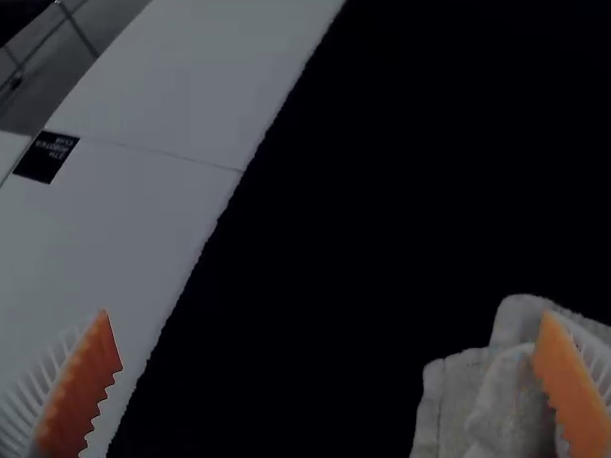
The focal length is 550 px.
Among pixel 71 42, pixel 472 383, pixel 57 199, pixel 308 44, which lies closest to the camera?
pixel 472 383

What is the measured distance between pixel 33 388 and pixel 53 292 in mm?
258

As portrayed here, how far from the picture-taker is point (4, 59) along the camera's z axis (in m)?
1.730

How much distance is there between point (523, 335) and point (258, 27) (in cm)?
35.4

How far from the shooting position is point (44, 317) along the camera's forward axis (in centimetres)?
31.2

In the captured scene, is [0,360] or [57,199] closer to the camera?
[0,360]

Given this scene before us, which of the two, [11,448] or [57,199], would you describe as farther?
[57,199]

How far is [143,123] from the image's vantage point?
0.409 meters

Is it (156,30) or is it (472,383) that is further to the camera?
(156,30)

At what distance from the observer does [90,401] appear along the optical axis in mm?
105

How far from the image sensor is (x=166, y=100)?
1.387 feet

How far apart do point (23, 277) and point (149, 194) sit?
111mm

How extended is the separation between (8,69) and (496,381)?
2058mm

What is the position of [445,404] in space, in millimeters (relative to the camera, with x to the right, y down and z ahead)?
(68, 86, 251)

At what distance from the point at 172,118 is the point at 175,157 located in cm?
4.3

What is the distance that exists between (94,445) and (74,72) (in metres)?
1.728

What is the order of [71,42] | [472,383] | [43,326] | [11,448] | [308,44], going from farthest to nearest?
[71,42] → [308,44] → [43,326] → [472,383] → [11,448]

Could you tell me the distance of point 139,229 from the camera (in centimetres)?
35.0

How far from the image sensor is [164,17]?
50.0 centimetres

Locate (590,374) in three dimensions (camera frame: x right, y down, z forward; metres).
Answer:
(0.062, 0.032, 0.102)

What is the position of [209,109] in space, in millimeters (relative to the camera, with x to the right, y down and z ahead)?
(-75, -93, 413)

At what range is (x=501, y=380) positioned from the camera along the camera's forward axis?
0.214 m

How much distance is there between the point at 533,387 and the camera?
8.27 inches
